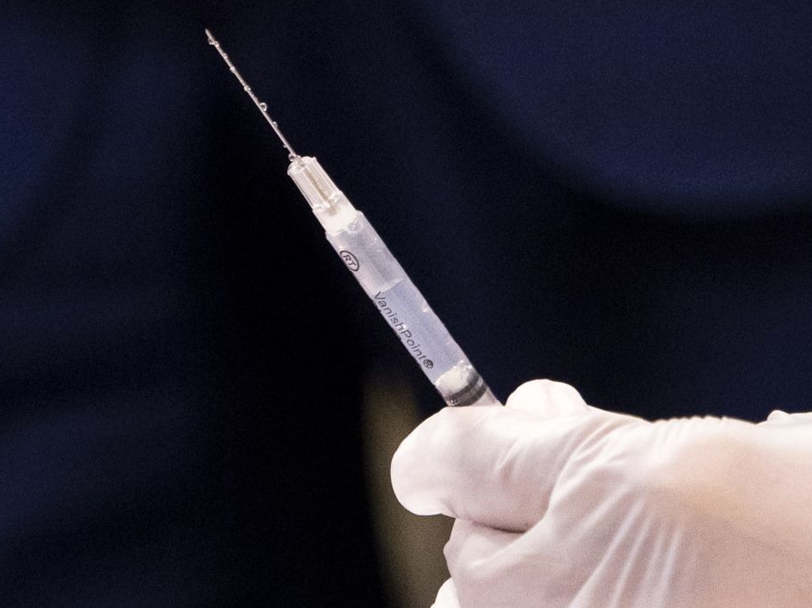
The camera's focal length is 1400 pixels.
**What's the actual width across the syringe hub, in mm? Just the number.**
5

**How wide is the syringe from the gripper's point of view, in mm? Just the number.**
7

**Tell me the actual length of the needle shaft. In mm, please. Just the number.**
26

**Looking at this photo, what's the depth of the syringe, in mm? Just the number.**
225

